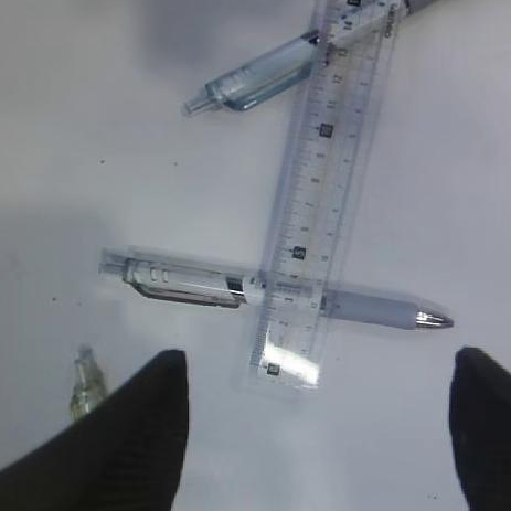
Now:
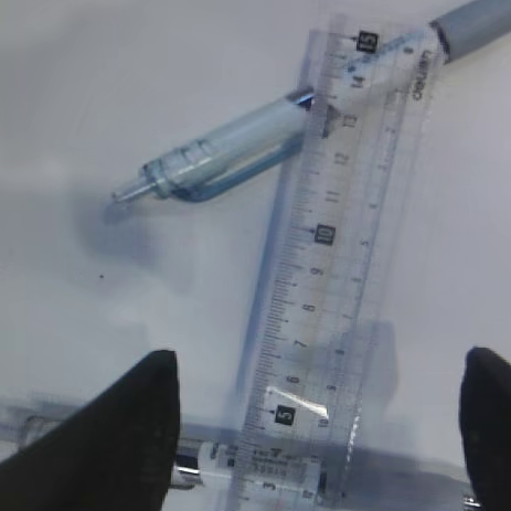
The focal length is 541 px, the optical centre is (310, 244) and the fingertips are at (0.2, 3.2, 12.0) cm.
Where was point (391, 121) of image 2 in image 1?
[370, 52]
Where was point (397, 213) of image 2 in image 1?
[375, 114]
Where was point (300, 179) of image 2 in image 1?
[310, 93]
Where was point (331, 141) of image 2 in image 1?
[331, 67]
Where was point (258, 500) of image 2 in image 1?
[282, 309]
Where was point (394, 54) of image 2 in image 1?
[372, 7]
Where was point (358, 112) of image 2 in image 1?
[348, 46]
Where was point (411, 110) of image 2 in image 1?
[383, 45]
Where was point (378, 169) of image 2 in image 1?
[361, 85]
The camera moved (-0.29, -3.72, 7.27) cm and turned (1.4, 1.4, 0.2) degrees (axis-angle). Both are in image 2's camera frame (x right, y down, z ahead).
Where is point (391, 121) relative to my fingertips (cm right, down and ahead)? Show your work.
Same point in image 1: (370, 52)
Lens distortion: small
Corrected for the turn = (370, 52) rotated by (-1.4, -1.4, -0.2) degrees = (356, 67)
Shift in y = 67 − 121 = -54 px
Pixels from centre = 67 − 244 = -177 px
Depth = (focal length × move down − pixels from centre × move ahead) ÷ shift = (541 × (-3.72) − (-177) × 7.27) ÷ (-54) = (-2012.52 − (-1286.79)) ÷ (-54) = -725.73 ÷ (-54) = 13.4 cm
Right of the camera = (x − centre x) × depth ÷ focal length = (391 − 310) × 13.4 ÷ 541 = 2.0 cm
Down from the camera = (y − centre y) × depth ÷ focal length = (121 − 244) × 13.4 ÷ 541 = -3.0 cm
Offset = (right, down, depth) − fingertips = (2.0, -3.0, 13.4) − (0.2, 3.2, 12.0) = (1.8, -6.2, 1.4) cm
Would closing now pinch that exact spot? no
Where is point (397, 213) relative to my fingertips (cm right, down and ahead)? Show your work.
Same point in image 1: (375, 114)
Lens distortion: small
Corrected for the turn = (375, 114) rotated by (-1.4, -1.4, -0.2) degrees = (361, 128)
Shift in y = 128 − 213 = -85 px
Pixels from centre = 128 − 244 = -116 px
Depth = (focal length × move down − pixels from centre × move ahead) ÷ shift = (541 × (-3.72) − (-116) × 7.27) ÷ (-85) = (-2012.52 − (-843.32)) ÷ (-85) = -1169.2 ÷ (-85) = 13.8 cm
Right of the camera = (x − centre x) × depth ÷ focal length = (397 − 310) × 13.8 ÷ 541 = 2.2 cm
Down from the camera = (y − centre y) × depth ÷ focal length = (213 − 244) × 13.8 ÷ 541 = -0.8 cm
Offset = (right, down, depth) − fingertips = (2.2, -0.8, 13.8) − (0.2, 3.2, 12.0) = (2.0, -4.0, 1.8) cm
Would closing now pinch that exact spot? no
